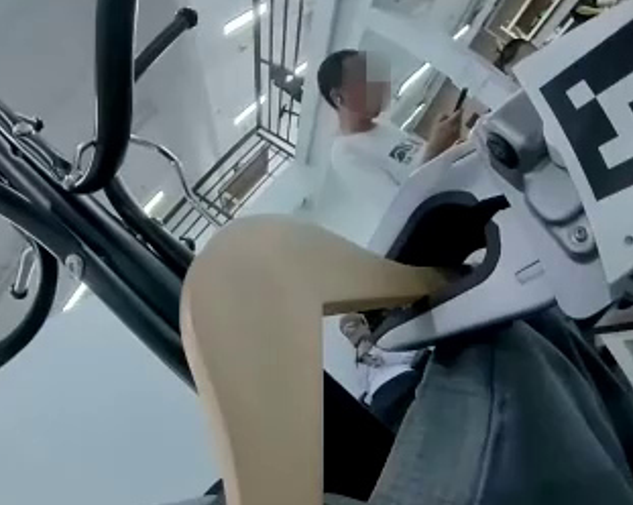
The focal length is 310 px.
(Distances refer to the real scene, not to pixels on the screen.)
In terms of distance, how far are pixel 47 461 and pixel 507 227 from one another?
2941mm

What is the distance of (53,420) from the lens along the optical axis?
1594 millimetres

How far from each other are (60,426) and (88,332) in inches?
31.59

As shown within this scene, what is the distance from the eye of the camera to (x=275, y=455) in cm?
7.3

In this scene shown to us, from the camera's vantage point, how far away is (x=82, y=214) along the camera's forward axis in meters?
0.129

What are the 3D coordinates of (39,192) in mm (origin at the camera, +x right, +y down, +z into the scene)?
(-139, -42, 127)

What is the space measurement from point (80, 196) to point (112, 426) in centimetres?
240.5

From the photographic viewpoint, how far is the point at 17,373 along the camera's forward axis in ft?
5.547

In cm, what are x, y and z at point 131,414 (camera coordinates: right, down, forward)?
(-133.8, 111.5, 174.2)

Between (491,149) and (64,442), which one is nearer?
(491,149)

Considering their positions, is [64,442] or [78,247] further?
[64,442]

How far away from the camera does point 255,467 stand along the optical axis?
0.069 m

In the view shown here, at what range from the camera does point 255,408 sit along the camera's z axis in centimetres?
8.0

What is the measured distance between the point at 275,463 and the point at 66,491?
9.248ft

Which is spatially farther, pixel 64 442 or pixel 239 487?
pixel 64 442

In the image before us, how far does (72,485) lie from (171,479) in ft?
2.859

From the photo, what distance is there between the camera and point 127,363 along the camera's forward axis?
1.912m

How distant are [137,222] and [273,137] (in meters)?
5.318

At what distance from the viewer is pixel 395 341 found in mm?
166

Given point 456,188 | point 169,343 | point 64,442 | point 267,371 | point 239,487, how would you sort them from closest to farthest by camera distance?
point 239,487
point 267,371
point 169,343
point 456,188
point 64,442

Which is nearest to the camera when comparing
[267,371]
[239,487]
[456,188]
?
[239,487]

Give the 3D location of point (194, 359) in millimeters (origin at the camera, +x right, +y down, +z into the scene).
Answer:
(-37, 31, 83)

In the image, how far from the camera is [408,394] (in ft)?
5.420
